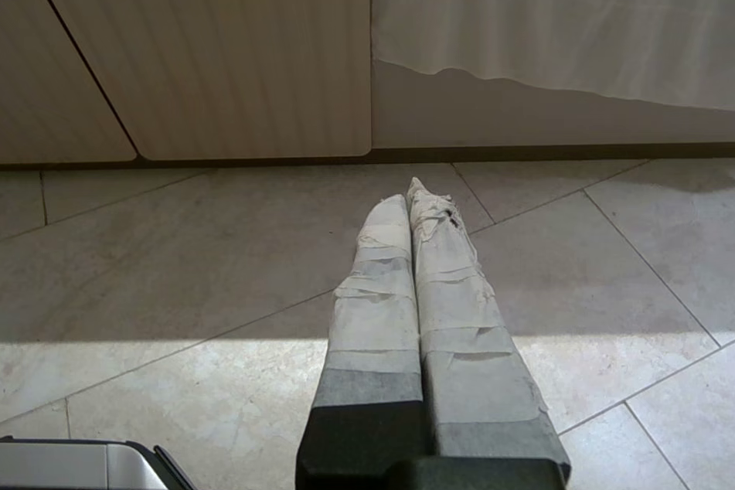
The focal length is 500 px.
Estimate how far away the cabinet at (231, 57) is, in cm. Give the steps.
True size ≈ 42.0 cm
Edge pixels: (86, 57), (369, 57)
Size in the image = 369 − 86 = 283 px
Depth = focal length × true size ÷ size in the image = 500 × 42.0 ÷ 283 = 74.2 cm
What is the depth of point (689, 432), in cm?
68.7
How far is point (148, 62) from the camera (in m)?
0.739
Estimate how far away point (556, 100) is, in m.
0.832
